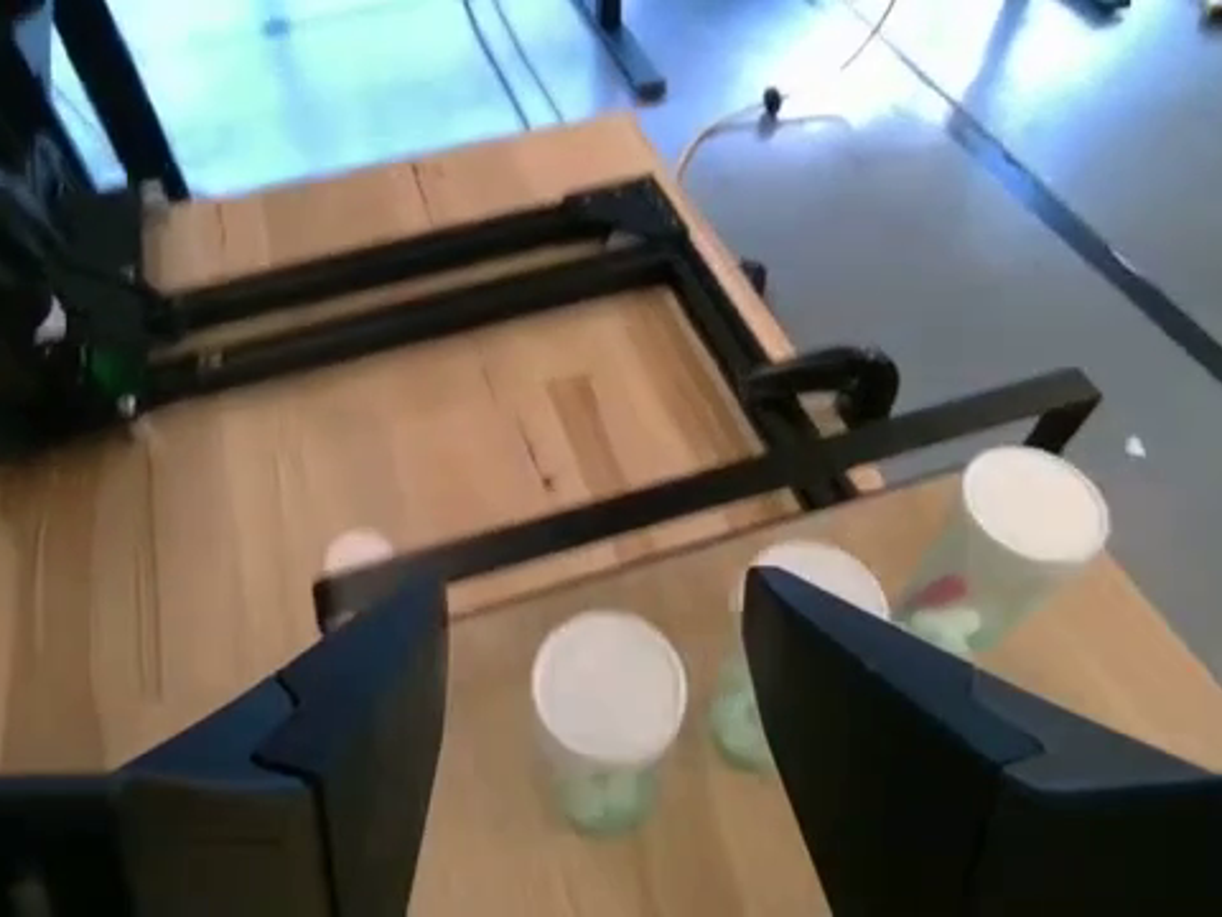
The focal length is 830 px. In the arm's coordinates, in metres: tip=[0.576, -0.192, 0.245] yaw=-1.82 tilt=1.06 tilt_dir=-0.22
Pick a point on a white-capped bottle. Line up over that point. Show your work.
White-capped bottle: at (609, 714)
Spot straight below the gripper: (605, 712)
Gap right in the picture ≈ 0.001 m
Gap up in the picture ≈ 0.000 m
Picture right, in the arm's axes = (cos(yaw), sin(yaw)) = (cos(-1.82), sin(-1.82)) = (-0.247, -0.969)
Picture up, in the arm's axes = (-sin(yaw), cos(yaw)) = (0.969, -0.247)
Move = gap right · picture right + gap up · picture up = 0.001 · (-0.247, -0.969) + 0.000 · (0.969, -0.247) = (0.000, -0.001) m
Target = tip + move = (0.576, -0.192) + (0.000, -0.001) = (0.576, -0.193) m
Distance to move = √(0.000² + (-0.001)²) = 0.001 m
Lined up already (within 0.02 m)? 0.001 < 0.02, so yes
